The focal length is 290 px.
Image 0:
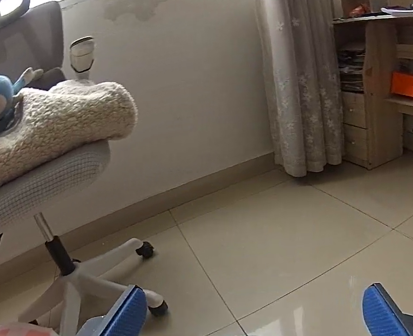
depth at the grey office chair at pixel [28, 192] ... 46 centimeters
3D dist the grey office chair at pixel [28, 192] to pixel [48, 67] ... 53 centimeters
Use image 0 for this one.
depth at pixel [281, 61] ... 107 centimeters
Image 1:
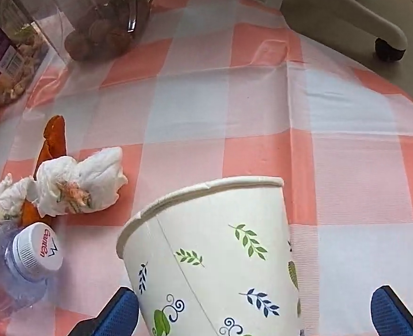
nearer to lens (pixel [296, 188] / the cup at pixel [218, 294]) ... The cup at pixel [218, 294]
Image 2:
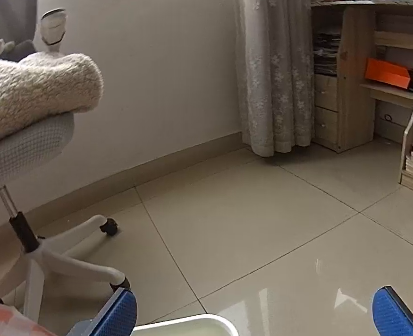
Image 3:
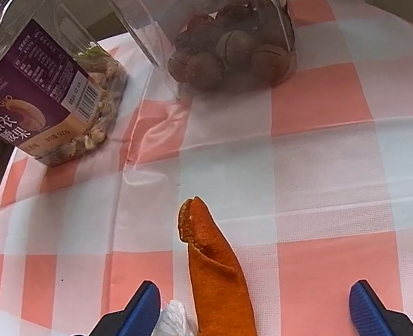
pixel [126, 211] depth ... 17 centimeters
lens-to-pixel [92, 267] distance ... 17 centimeters
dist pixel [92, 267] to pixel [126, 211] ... 4 centimeters
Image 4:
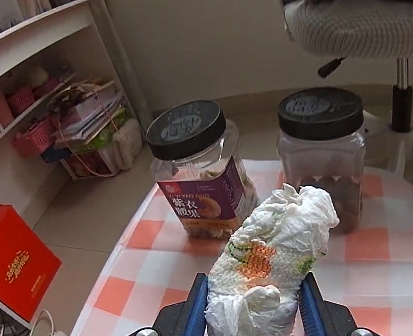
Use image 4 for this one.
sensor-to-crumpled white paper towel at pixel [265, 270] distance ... 11 centimeters
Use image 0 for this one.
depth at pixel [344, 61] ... 118 centimeters
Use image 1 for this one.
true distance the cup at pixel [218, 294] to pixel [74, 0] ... 25 centimeters
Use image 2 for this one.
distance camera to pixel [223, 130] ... 144 centimeters
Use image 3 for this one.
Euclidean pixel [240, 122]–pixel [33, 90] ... 14 centimeters
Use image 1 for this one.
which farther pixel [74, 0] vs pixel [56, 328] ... Pixel [74, 0]
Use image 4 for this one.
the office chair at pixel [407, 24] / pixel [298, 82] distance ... 89 centimeters
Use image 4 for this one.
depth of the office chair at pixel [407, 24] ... 25 centimeters
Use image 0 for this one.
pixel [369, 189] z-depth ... 106 centimeters
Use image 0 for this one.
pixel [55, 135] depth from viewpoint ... 49 centimeters
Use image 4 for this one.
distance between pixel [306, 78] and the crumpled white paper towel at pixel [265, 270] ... 113 centimeters
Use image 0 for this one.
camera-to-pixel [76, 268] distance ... 78 centimeters
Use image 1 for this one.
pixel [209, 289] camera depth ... 9 centimeters
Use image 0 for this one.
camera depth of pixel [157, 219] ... 129 centimeters
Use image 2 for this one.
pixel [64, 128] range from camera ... 53 centimeters
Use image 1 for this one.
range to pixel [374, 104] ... 16 centimeters
